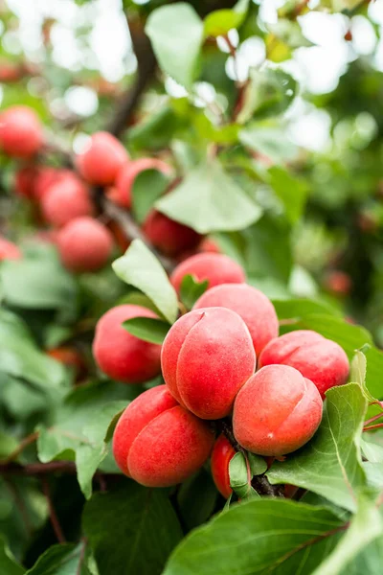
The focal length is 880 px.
Between the thin twig at <53, 512> and the ripe red apricot at <208, 360>, the lens is nearest to the ripe red apricot.
From where the picture was taken, the cluster of apricot at <215, 379> is about 39.0 centimetres away.
The width of the thin twig at <53, 512> is 0.3 centimetres.
Measured across, the cluster of apricot at <215, 379> comes to 10.6 centimetres.
The ripe red apricot at <208, 360> has a width of 4.2 centimetres.
